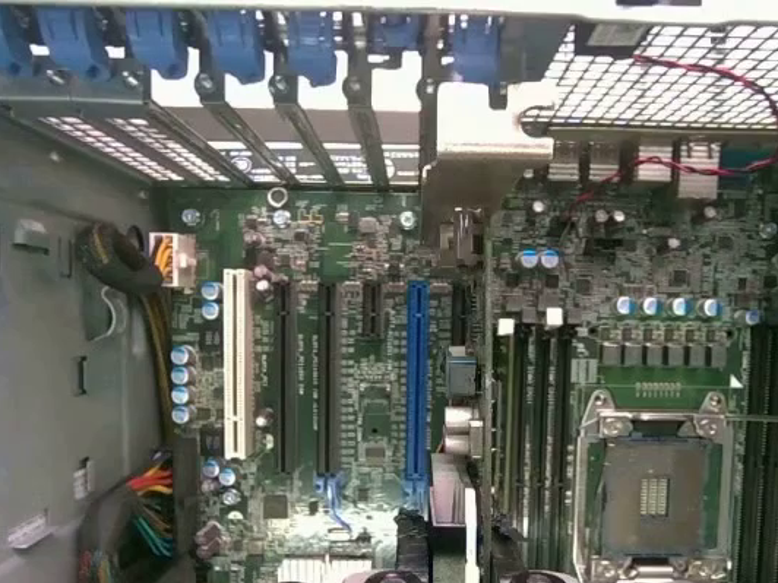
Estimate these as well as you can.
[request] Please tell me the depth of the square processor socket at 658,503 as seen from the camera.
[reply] approx. 0.277 metres
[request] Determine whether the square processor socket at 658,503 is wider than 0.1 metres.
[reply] no
